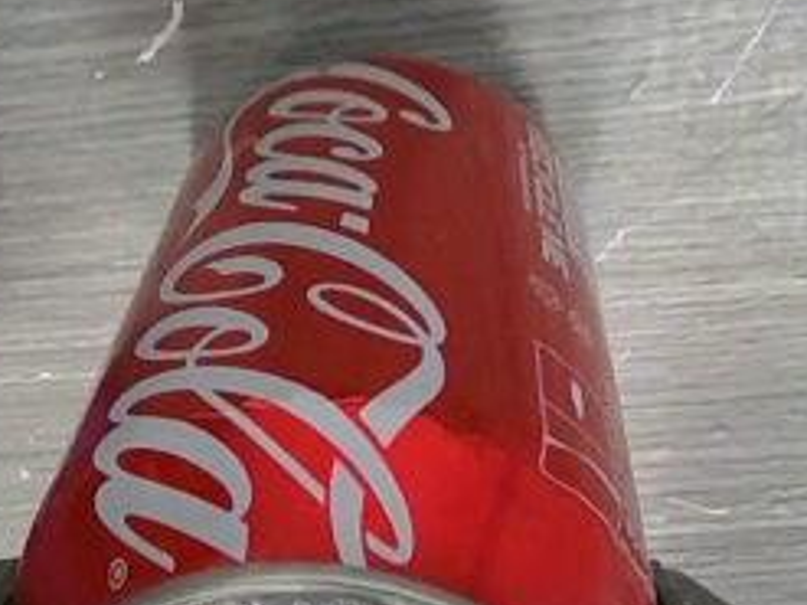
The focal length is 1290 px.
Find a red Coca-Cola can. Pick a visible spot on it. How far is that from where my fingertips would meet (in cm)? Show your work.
Where the fingertips would meet: pixel (332, 587), depth ≈ 14.9 cm
Red Coca-Cola can: pixel (338, 573), depth ≈ 10.8 cm
Ahead = object depth - fingertip depth = 10.8 - 14.9 = -4.1 cm
Right of the fingertips ≈ 0.1 cm
Down from the fingertips ≈ -0.6 cm
Straight-line distance = √(ahead² + right² + down²) = √((-4.1)² + 0.1² + (-0.6)²) = 4.1 cm
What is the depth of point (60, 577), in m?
0.119
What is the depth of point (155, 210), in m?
0.221
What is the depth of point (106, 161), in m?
0.215
